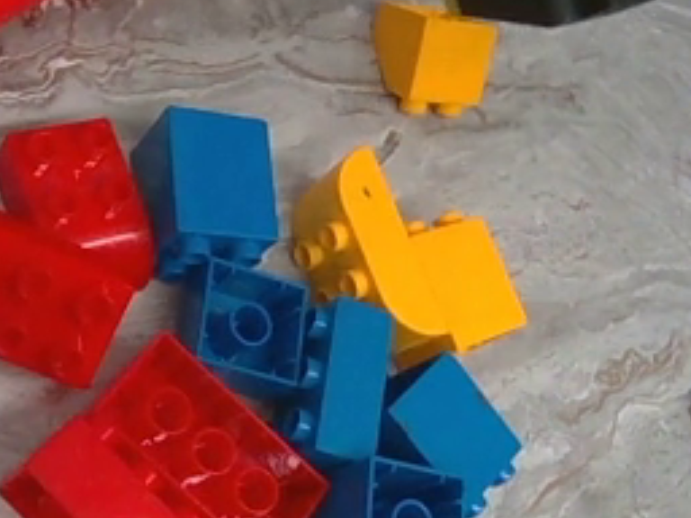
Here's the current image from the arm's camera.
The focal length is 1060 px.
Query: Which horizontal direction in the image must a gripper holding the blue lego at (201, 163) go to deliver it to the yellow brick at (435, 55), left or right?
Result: Right
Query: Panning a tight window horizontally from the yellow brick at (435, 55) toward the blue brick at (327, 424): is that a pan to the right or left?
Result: Left
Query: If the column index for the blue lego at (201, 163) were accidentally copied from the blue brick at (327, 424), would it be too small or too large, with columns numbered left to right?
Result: Too large
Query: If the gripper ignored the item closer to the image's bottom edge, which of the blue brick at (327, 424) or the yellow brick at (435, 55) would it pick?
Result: The yellow brick
